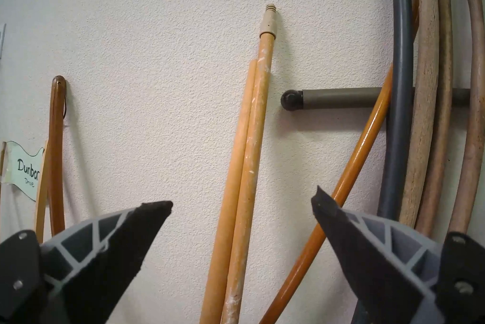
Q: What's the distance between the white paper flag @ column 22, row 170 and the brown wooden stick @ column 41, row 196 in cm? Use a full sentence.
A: Measured point to point, the white paper flag @ column 22, row 170 and the brown wooden stick @ column 41, row 196 are 18.9 centimetres apart.
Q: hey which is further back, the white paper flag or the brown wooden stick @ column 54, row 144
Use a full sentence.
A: From the camera's viewpoint, the farther of the white paper flag and the brown wooden stick @ column 54, row 144 is the white paper flag.
